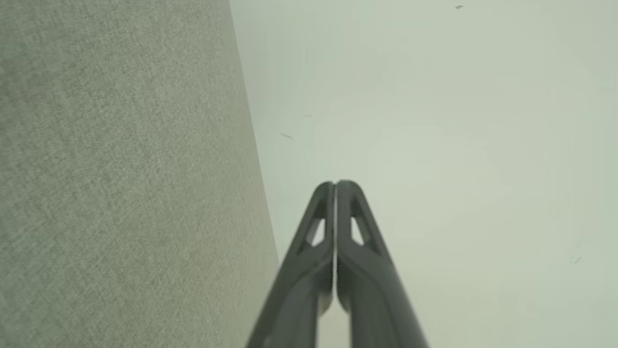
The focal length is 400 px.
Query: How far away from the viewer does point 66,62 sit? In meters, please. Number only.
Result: 0.175
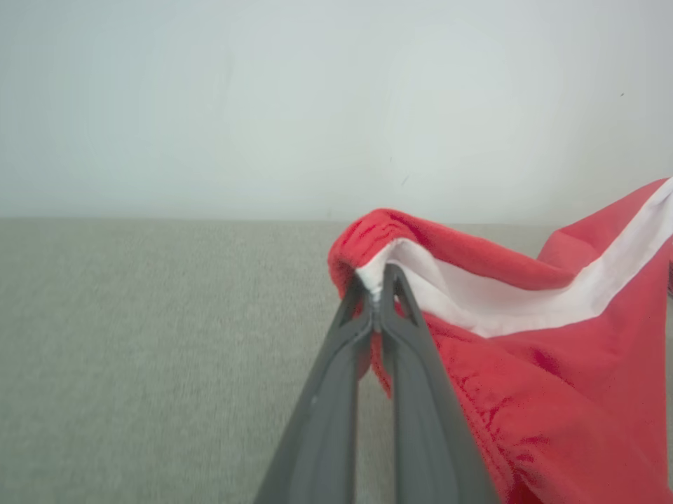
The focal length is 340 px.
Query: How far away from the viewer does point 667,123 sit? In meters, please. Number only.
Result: 0.630
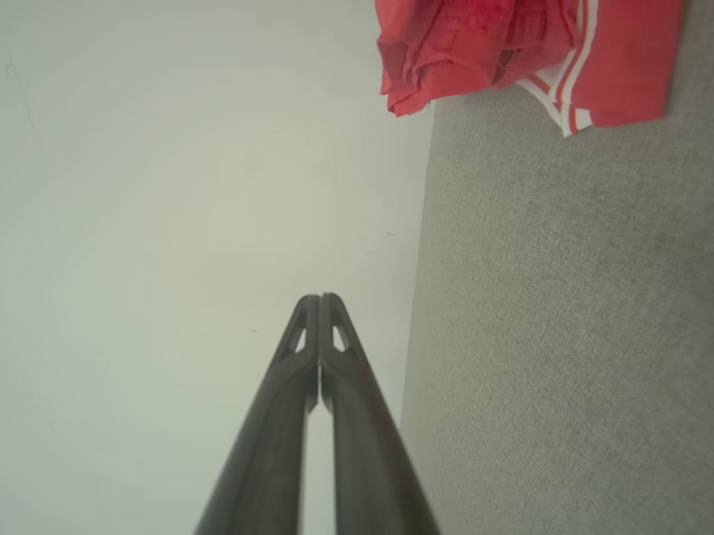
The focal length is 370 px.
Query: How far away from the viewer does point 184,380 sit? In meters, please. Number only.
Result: 0.652
